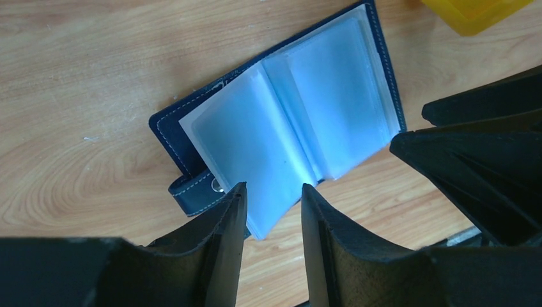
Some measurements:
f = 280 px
Q1. Please work out how wide the card holder seen at (281, 126) is. In cm, please. No need to be exact.
A1. Just about 10 cm.

Q2. The card holder seen at (281, 126) — depth in cm? No need to be exact.
A2. 18 cm from the camera.

Q3. longest dimension the card holder seen at (281, 126)
In cm, please. No need to be exact.
A3. About 16 cm, I think.

Q4. Give me the range from the camera to the yellow bin. In cm, please. No need to be exact.
A4. Roughly 16 cm.

